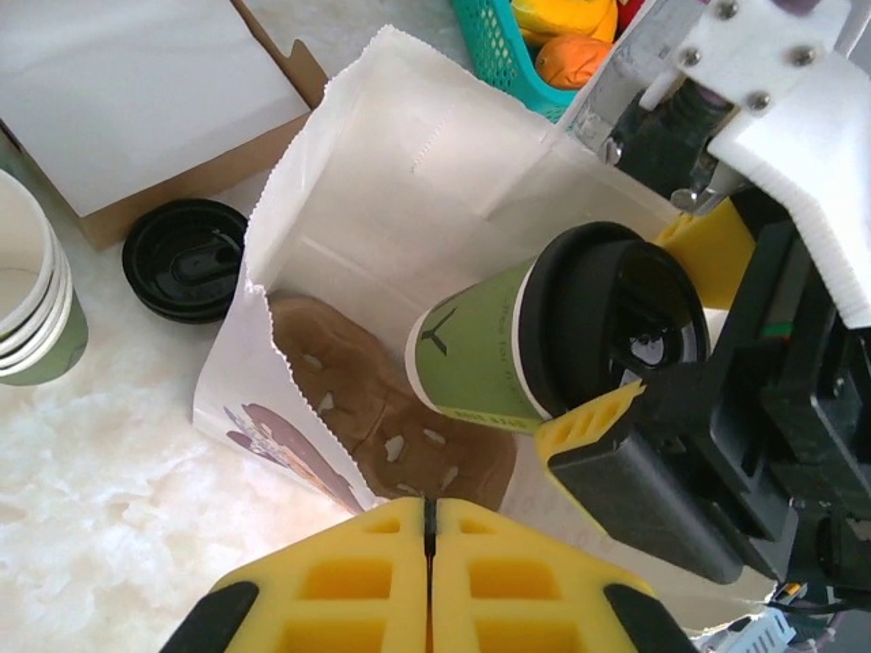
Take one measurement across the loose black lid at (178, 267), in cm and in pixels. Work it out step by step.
Actual size ≈ 8.9 cm
Endpoints: (169, 319), (192, 198)
Size in the image = √((192 − 169)² + (319 − 198)²) = 123 px
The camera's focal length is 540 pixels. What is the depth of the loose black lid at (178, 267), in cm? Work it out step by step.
Distance = focal length × actual size / size in the image = 540 × 8.9 / 123 = 39.1 cm
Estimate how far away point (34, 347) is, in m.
0.249
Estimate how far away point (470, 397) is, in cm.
22.3
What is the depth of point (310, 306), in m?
0.372
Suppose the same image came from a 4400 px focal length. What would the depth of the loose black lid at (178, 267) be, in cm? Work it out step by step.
Distance = focal length × actual size / size in the image = 4400 × 8.9 / 123 = 318.4 cm
